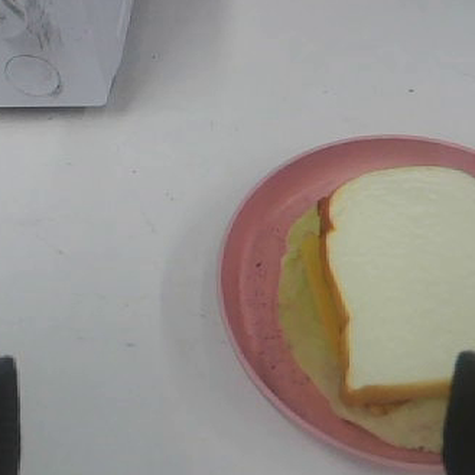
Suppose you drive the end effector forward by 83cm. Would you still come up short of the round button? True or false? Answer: false
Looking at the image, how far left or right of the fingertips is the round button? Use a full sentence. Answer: Relative to the jaws, the side-to-side position of the round button is 13cm left.
